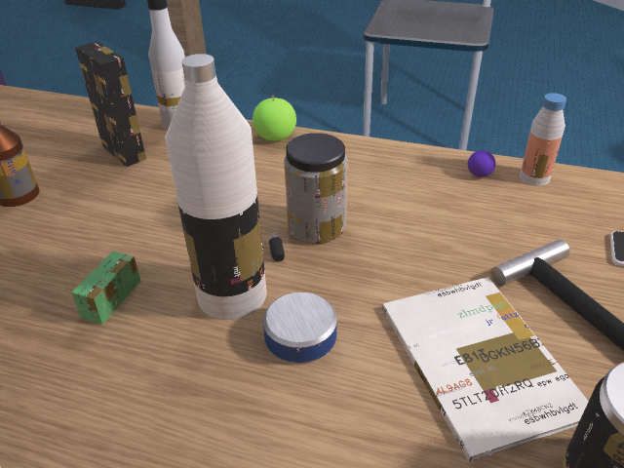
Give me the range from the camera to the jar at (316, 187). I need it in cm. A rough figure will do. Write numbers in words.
seventy-seven centimetres
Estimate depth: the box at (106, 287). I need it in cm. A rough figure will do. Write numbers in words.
seventy-one centimetres
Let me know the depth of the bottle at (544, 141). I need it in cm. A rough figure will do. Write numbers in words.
eighty-eight centimetres
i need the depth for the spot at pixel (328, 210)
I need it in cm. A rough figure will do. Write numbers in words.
seventy-nine centimetres
